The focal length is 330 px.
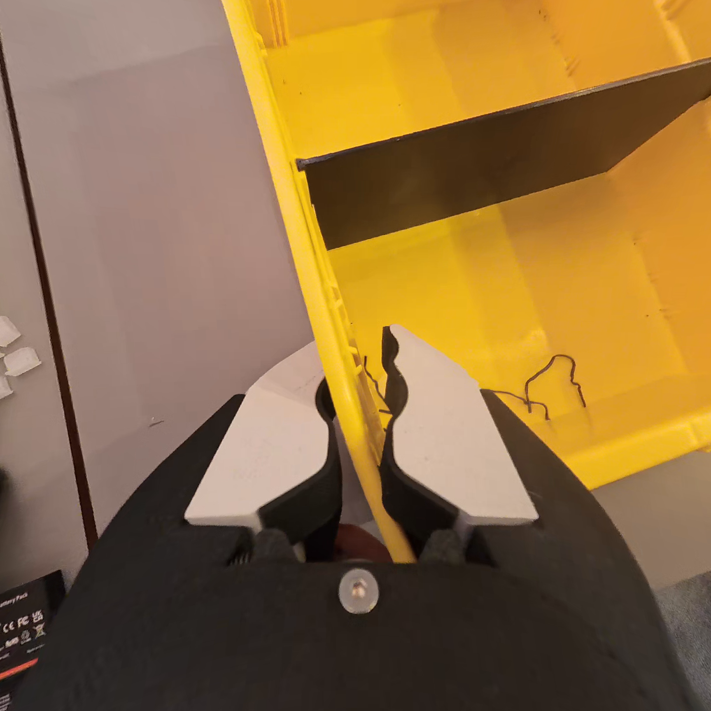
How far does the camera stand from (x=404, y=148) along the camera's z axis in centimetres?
12.6

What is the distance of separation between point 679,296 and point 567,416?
0.306ft

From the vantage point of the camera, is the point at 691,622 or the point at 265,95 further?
the point at 691,622

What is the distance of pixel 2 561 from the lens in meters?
0.178

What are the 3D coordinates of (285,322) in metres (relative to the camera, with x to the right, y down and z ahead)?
(-0.040, -0.019, 0.194)

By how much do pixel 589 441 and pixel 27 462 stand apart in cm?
29.1

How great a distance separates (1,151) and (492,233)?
310mm

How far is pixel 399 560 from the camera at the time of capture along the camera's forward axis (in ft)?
0.329

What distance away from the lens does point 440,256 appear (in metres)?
0.193

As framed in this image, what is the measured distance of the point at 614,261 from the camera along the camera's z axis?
0.644 ft

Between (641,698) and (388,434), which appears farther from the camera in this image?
(388,434)

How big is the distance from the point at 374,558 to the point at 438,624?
14.2 centimetres

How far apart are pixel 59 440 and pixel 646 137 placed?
360mm

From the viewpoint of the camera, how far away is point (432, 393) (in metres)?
0.092

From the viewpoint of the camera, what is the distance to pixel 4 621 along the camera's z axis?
0.165m

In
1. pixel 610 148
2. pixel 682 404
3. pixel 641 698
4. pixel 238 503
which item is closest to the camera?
pixel 641 698

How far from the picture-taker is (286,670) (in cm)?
4.1

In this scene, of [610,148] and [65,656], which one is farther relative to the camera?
[610,148]

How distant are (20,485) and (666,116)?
0.385 m

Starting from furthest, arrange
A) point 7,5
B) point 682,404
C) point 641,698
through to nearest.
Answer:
point 7,5 > point 682,404 > point 641,698

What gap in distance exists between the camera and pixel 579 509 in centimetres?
6.3

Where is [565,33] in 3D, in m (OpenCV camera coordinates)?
(0.129, -0.198, 0.205)

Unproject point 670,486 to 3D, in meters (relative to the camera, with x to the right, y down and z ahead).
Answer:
(0.177, 0.074, 0.183)
